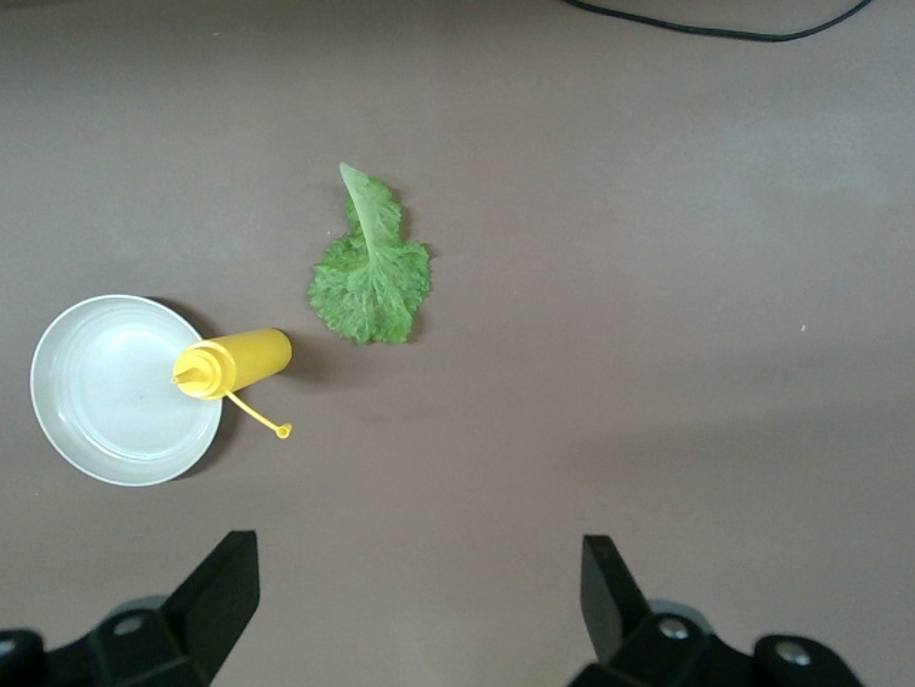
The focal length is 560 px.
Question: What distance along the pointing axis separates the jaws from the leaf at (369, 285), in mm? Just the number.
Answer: 389

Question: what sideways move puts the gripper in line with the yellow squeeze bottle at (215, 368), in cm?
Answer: left: 17.3

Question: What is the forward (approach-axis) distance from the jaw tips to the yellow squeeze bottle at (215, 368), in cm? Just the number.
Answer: 25.9

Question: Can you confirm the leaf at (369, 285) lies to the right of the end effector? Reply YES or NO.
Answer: NO.

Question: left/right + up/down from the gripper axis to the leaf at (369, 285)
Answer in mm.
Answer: left: 75 and up: 74

